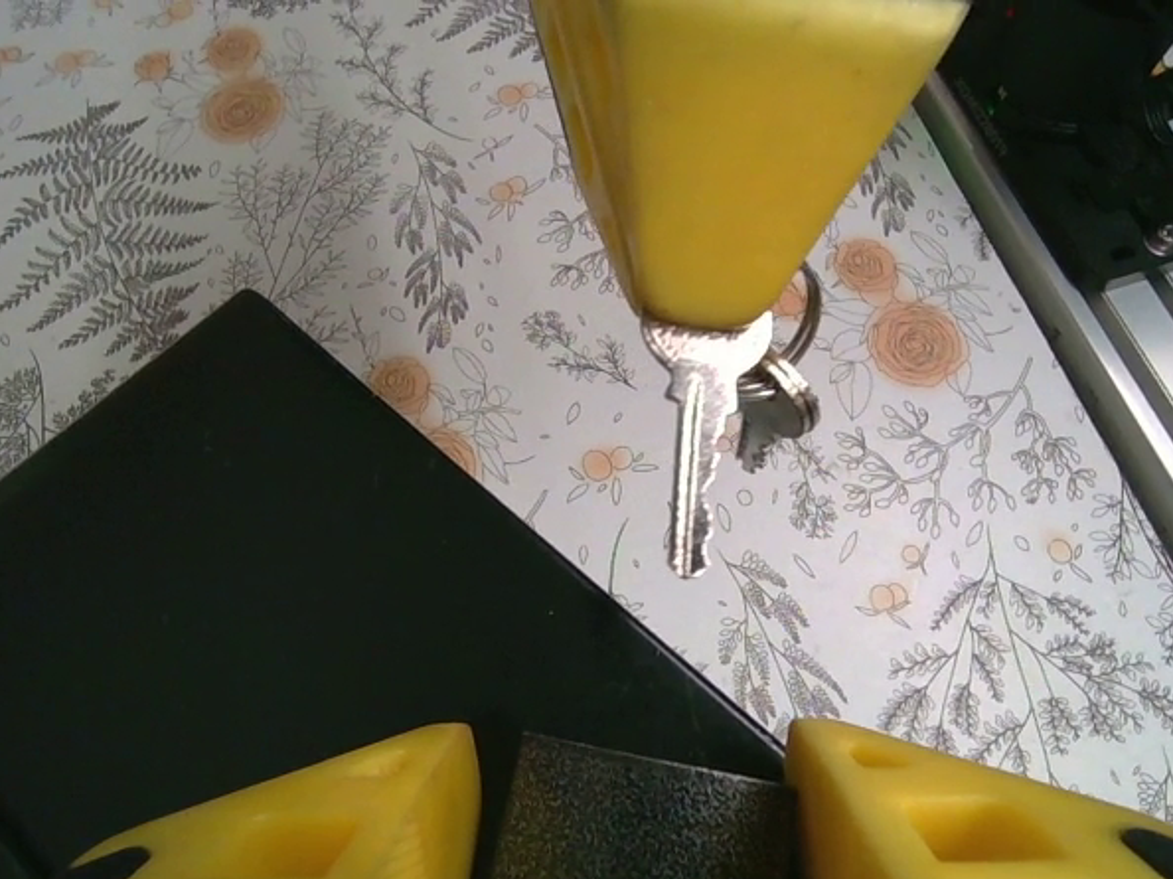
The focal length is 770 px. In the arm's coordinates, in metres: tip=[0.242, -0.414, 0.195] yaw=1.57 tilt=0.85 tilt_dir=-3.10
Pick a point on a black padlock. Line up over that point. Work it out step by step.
Black padlock: at (626, 848)
Going straight down, the gripper lands at: (629, 756)
Offset right in the image ≈ 0.000 m
Offset up in the image ≈ -0.010 m
Image right, in the arm's axes = (cos(yaw), sin(yaw)) = (cos(1.57), sin(1.57)) = (0.001, 1.000)
Image up, in the arm's axes = (-sin(yaw), cos(yaw)) = (-1.000, 0.001)
Move = offset right × image right + offset up × image up = 0.000 × (0.001, 1.000) + (-0.010) × (-1.000, 0.001) = (0.010, 0.000) m
New position = tip + move = (0.242, -0.414) + (0.010, 0.000) = (0.252, -0.414) m
Length of the move = √(0.010² + 0.000²) = 0.010 m
Lined up already (within 0.02 m)? 0.010 < 0.02, so yes
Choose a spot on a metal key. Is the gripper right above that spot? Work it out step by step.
Metal key: at (690, 471)
Going straight down, the gripper lands at: (629, 756)
Offset right in the image ≈ 0.008 m
Offset up in the image ≈ 0.031 m
Image right, in the arm's axes = (cos(yaw), sin(yaw)) = (cos(1.57), sin(1.57)) = (0.001, 1.000)
Image up, in the arm's axes = (-sin(yaw), cos(yaw)) = (-1.000, 0.001)
Move = offset right × image right + offset up × image up = 0.008 × (0.001, 1.000) + 0.031 × (-1.000, 0.001) = (-0.031, 0.008) m
New position = tip + move = (0.242, -0.414) + (-0.031, 0.008) = (0.211, -0.406) m
Length of the move = √((-0.031)² + 0.008²) = 0.032 m
Lined up (within 0.02 m)? 0.032 ≥ 0.02, so no
